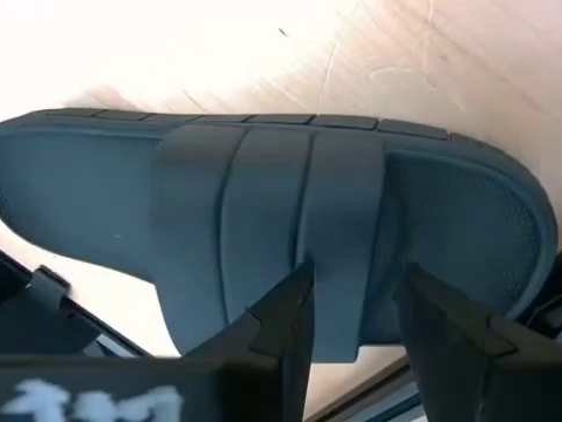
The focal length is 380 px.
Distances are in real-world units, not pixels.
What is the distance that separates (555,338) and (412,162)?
80 millimetres

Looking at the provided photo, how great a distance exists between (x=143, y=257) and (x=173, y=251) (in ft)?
0.219

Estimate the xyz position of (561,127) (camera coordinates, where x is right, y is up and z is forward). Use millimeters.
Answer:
(90, 27, 112)

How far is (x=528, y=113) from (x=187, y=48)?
0.416ft

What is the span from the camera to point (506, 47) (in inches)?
4.27

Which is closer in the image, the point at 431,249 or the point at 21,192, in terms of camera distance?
the point at 431,249

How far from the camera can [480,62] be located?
0.372 ft

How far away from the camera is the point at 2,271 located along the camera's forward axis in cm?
30.8

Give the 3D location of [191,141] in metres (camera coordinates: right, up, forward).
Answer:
(-0.029, 0.023, 0.128)

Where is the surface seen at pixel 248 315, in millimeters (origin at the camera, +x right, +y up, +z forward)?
(-6, -20, 72)

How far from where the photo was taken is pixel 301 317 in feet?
0.247

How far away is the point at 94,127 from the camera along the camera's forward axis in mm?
158

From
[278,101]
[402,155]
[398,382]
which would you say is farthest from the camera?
[398,382]

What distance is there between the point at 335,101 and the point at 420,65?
3.3cm

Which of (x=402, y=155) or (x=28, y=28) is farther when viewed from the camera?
(x=28, y=28)

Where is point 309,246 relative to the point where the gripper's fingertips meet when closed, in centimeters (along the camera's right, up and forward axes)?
(-1.3, 0.9, 0.3)

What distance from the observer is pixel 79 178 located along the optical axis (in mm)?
171

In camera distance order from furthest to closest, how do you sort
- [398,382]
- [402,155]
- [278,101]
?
[398,382], [278,101], [402,155]

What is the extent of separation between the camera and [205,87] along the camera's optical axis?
0.160 metres

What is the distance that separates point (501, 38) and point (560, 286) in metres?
0.085

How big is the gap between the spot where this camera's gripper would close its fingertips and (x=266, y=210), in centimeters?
3.2

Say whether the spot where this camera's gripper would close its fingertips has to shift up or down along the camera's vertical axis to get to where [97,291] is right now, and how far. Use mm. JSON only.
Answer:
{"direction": "down", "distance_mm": 39}

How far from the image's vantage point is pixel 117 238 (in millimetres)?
184

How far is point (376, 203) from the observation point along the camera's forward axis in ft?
0.339

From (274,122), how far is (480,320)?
3.97 inches

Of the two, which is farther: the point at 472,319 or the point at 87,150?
the point at 87,150

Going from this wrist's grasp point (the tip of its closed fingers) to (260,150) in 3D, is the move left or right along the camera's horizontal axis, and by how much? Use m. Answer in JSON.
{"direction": "left", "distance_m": 0.027}
